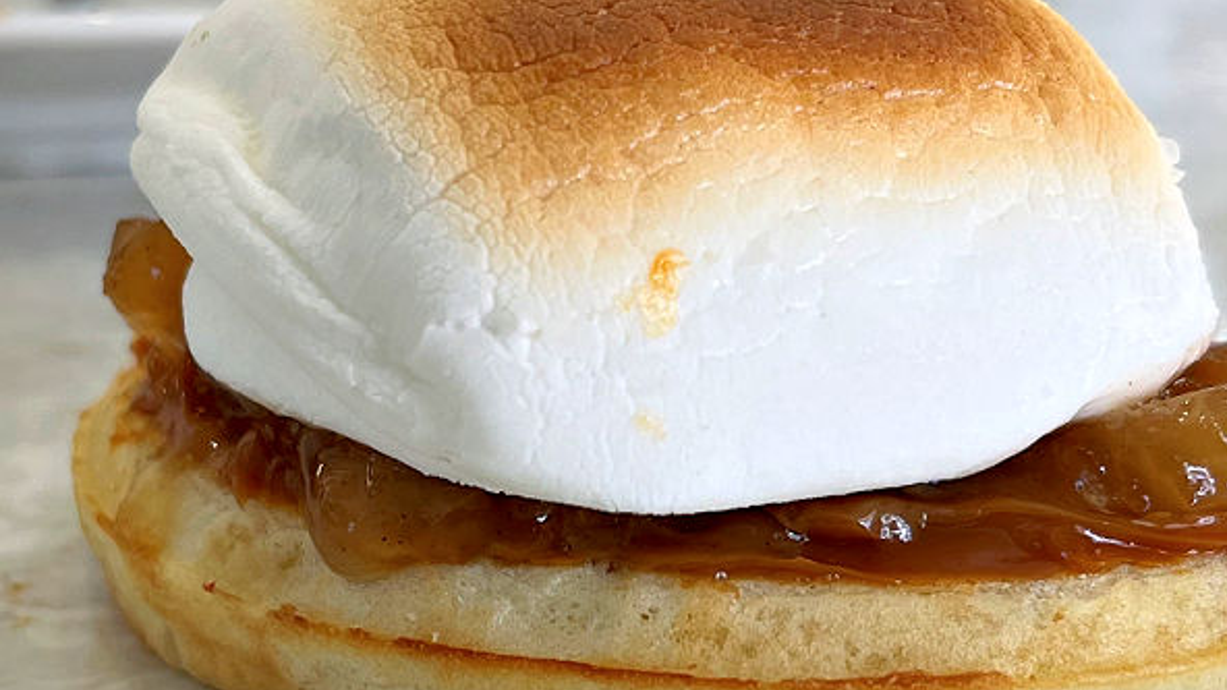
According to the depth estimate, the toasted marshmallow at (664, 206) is 7.2 in from the camera.
